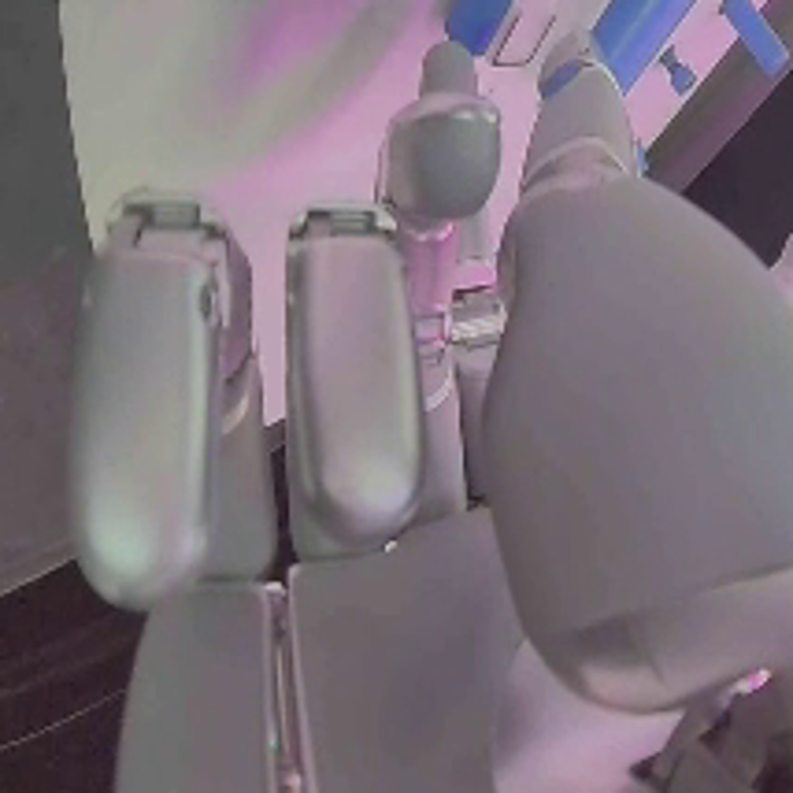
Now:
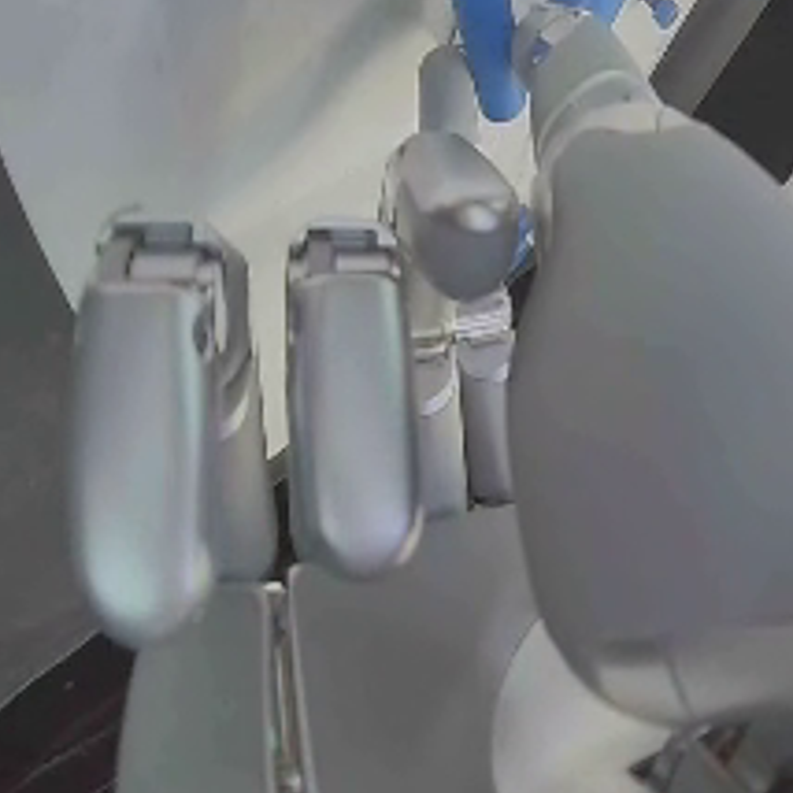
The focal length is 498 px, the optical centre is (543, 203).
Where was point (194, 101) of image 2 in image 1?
[235, 58]
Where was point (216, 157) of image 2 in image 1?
[244, 123]
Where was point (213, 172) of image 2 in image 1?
[237, 137]
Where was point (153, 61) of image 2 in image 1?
[205, 3]
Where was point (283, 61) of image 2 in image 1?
[328, 41]
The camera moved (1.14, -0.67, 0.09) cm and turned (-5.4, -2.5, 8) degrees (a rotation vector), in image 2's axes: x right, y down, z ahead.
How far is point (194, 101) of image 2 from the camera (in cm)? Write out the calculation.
In image 1: (235, 58)
Lens distortion: too large to triangulate
Estimated depth ≈ 9.5 cm
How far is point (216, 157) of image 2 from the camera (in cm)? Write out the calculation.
In image 1: (244, 123)
Lens distortion: too large to triangulate
Estimated depth ≈ 11.0 cm
